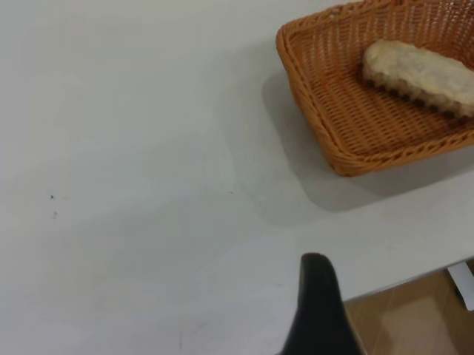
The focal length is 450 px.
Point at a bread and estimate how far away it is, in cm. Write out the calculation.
Position in the image: (418, 78)
Edges: (413, 100), (430, 51)
Apparent size = sqrt((430 - 413)^2 + (100 - 51)^2) = 52 px
Physical size ≈ 6.2 cm
Distance from the camera = focal length * physical size / apparent size = 450 * 6.2 / 52 = 53.7 cm
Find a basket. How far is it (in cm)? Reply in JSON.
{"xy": [348, 125], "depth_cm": 53.5}
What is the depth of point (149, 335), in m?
0.430
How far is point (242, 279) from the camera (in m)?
0.459
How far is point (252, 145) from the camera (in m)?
0.535
